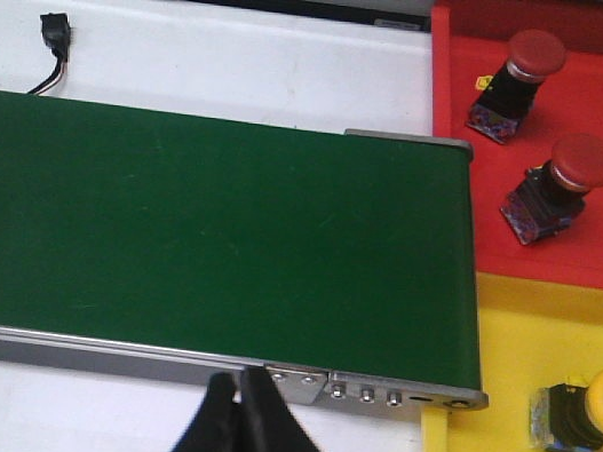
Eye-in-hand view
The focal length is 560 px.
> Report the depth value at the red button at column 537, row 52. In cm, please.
Roughly 36.6 centimeters
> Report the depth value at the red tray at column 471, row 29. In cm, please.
Roughly 46.7 centimeters
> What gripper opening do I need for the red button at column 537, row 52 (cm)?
Roughly 3.5 centimeters
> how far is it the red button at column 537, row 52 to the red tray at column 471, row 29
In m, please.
Roughly 0.115 meters
